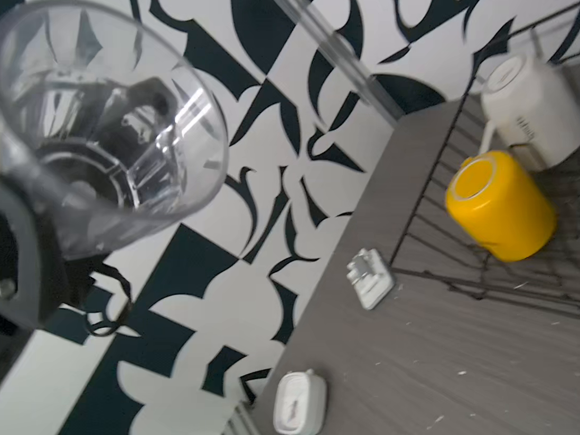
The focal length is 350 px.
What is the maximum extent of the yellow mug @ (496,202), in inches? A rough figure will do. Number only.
5
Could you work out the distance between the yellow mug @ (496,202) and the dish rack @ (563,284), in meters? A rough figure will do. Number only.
0.12
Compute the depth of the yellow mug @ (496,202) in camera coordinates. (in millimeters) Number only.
355
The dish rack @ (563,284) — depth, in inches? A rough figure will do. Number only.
15
